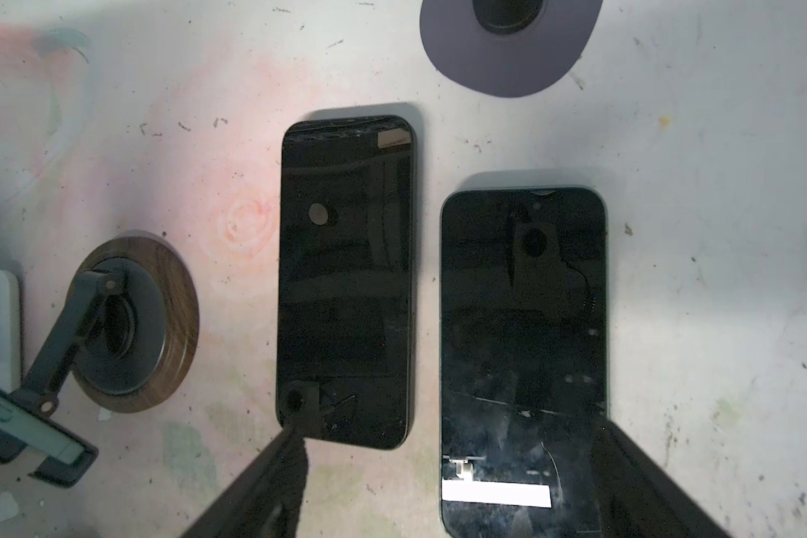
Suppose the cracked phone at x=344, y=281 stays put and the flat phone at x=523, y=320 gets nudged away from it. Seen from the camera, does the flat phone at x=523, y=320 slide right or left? right
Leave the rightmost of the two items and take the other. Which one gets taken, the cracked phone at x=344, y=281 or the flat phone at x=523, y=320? the cracked phone
